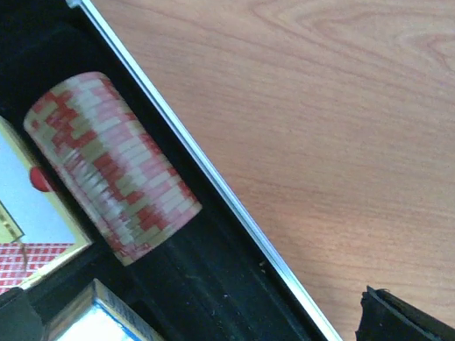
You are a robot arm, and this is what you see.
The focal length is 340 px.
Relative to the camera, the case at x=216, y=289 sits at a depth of 5.8 inches.
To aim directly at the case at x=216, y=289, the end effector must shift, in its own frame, down.
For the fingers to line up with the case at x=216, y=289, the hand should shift 0.3 inches to the right.
